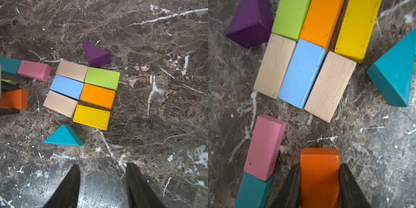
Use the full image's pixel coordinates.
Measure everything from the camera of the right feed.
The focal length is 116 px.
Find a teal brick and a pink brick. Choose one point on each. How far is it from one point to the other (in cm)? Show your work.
Teal brick: at (252, 190), depth ≈ 12.7 cm
Pink brick: at (264, 147), depth ≈ 12.4 cm
Offset in the image plane ≈ 4.8 cm
Depth offset = 12.7 - 12.4 = 0.3 cm
Distance = sqrt(offset in the image plane^2 + depth offset^2) = sqrt(4.8^2 + 0.3^2) = 4.8 cm
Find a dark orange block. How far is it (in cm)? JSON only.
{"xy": [319, 178], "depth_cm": 8.2}
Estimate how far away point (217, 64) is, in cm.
15.0
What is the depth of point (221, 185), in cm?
14.9
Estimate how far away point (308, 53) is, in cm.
11.5
